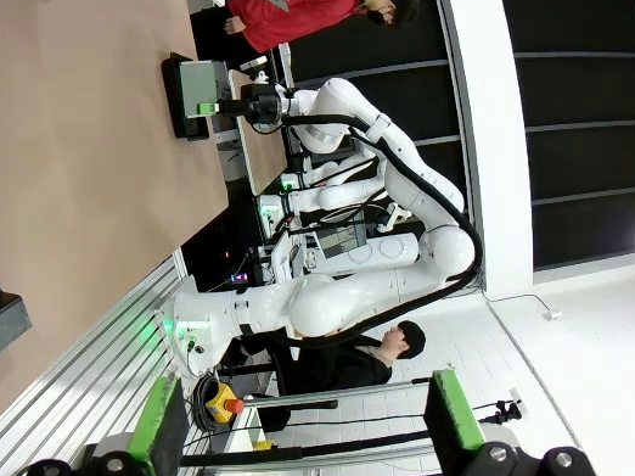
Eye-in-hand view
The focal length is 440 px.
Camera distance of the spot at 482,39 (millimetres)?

Along the camera's viewing axis, the spot at 482,39 is 4109 mm out.

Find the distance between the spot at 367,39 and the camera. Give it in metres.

The spot at 367,39 appears at a camera distance of 4.424 m.

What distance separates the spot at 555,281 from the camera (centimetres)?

The spot at 555,281 appears at a camera distance of 488.0 cm.

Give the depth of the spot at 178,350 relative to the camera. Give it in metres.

The spot at 178,350 is at a depth of 0.942 m.

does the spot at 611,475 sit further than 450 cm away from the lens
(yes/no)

No

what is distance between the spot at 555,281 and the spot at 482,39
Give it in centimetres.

As the crow flies, the spot at 555,281 to the spot at 482,39 is 297.6 cm.

